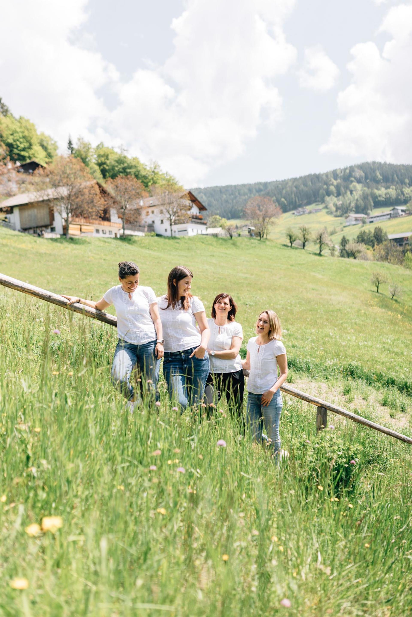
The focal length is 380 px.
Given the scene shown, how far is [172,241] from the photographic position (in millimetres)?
55156

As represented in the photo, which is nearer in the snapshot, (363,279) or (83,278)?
(83,278)

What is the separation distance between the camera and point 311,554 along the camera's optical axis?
2.26 meters

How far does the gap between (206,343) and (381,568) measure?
2.77 meters

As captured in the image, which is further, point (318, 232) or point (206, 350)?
point (318, 232)

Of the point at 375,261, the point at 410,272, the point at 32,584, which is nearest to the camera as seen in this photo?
the point at 32,584

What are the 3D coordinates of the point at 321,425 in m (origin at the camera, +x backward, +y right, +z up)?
(-5.96, 1.81, -1.83)

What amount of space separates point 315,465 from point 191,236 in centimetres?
6025

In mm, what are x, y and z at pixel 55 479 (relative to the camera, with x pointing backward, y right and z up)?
(-1907, -757, -860)

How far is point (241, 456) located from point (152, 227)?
73755 millimetres

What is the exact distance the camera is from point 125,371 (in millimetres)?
4012

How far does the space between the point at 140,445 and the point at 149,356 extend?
2.16 m

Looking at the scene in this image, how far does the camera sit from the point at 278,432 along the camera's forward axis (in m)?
5.07

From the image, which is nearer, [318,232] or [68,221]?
[68,221]

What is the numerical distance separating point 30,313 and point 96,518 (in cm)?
461

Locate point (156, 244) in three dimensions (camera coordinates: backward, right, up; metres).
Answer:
(-51.97, -6.71, 8.76)

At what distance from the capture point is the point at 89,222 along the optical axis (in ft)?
188

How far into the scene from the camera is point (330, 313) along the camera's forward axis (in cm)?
2506

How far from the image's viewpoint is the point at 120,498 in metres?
1.79

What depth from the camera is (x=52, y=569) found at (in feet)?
5.00

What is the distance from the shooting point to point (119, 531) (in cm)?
170

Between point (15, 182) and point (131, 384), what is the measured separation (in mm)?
60065

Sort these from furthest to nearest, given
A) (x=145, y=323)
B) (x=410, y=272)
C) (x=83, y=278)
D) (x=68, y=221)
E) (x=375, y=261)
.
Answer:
(x=375, y=261)
(x=410, y=272)
(x=68, y=221)
(x=83, y=278)
(x=145, y=323)
